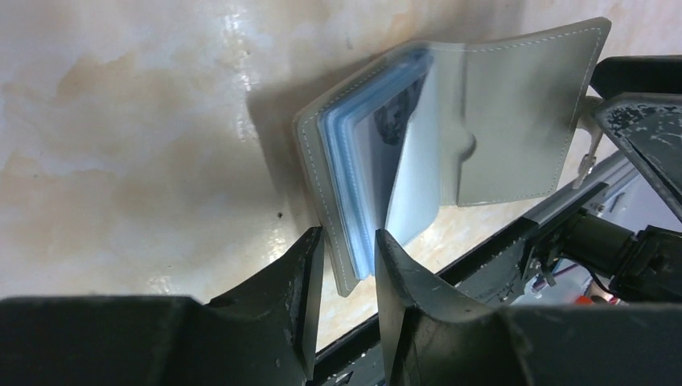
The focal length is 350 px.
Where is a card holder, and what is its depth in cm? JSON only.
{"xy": [482, 140], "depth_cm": 18.1}
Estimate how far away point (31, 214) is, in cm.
9.8
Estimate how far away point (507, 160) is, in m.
0.188
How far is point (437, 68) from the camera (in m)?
0.160
